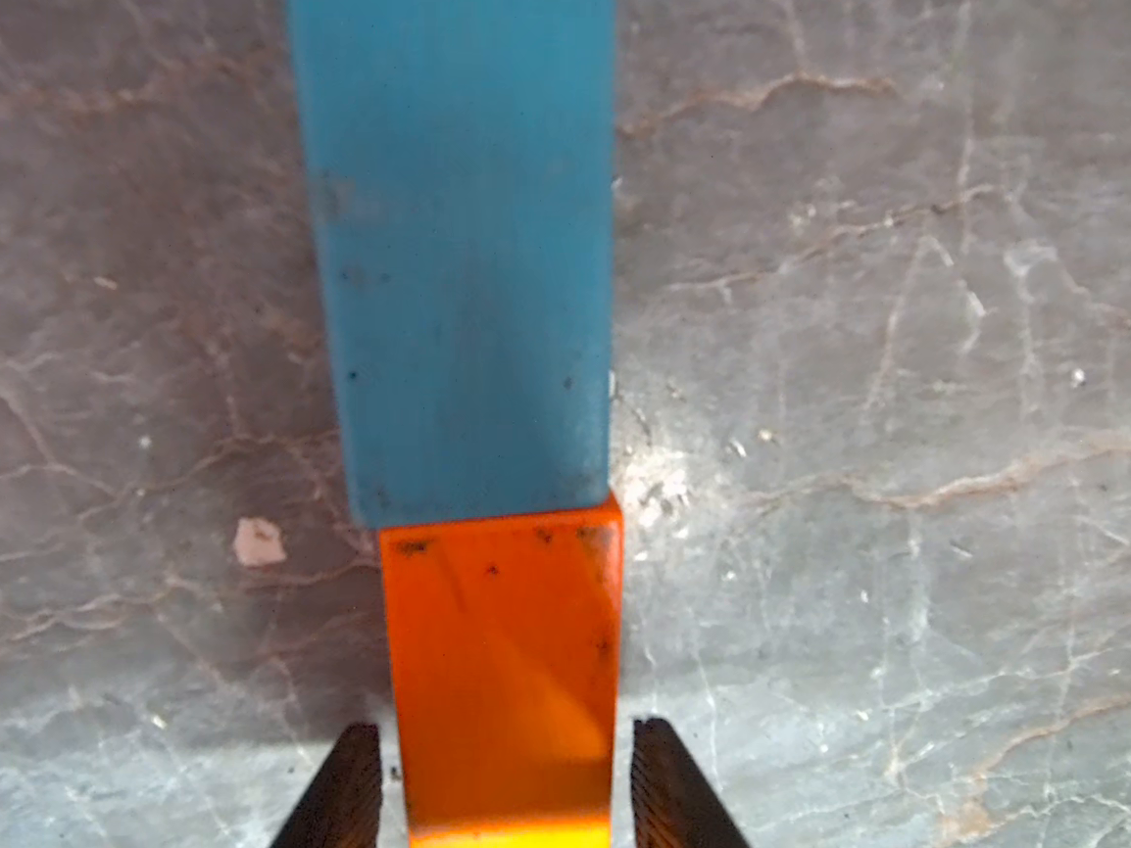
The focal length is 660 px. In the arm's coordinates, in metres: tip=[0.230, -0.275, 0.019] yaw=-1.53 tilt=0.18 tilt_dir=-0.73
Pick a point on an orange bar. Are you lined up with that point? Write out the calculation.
Orange bar: at (506, 694)
Where the gripper would land: (507, 753)
Gap right in the image ≈ -0.001 m
Gap up in the image ≈ 0.017 m
Image right, in the arm's axes = (cos(yaw), sin(yaw)) = (cos(-1.53), sin(-1.53)) = (0.041, -0.999)
Image up, in the arm's axes = (-sin(yaw), cos(yaw)) = (0.999, 0.041)
Move = gap right × image right + gap up × image up = -0.001 × (0.041, -0.999) + 0.017 × (0.999, 0.041) = (0.017, 0.002) m
Target = tip + move = (0.230, -0.275) + (0.017, 0.002) = (0.247, -0.273) m
Distance to move = √(0.017² + 0.002²) = 0.017 m
Lined up (within 0.02 m)? 0.017 < 0.02, so yes
